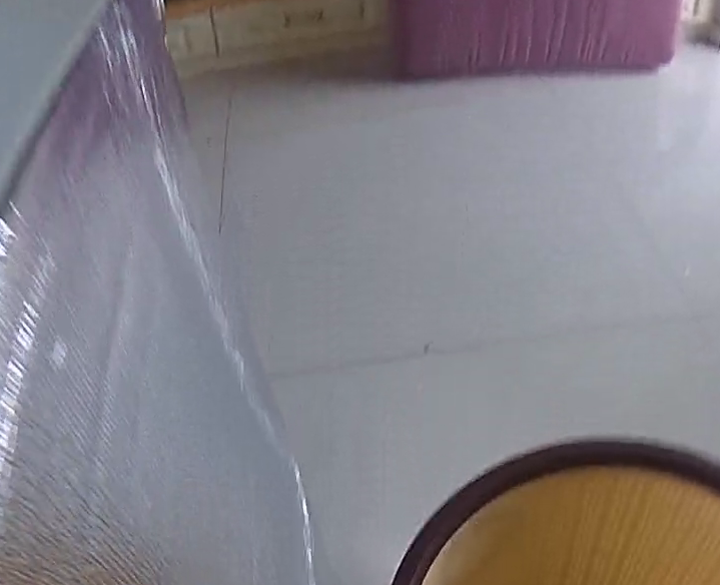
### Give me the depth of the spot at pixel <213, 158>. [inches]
65.5 in

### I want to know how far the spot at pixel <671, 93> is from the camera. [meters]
1.771 m

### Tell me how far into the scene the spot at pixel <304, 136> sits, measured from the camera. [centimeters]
168.9 cm

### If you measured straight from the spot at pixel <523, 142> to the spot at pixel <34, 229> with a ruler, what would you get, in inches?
58.8 in

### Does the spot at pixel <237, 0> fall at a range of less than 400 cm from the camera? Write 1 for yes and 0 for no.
1

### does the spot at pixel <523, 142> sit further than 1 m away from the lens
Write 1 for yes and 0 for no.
1

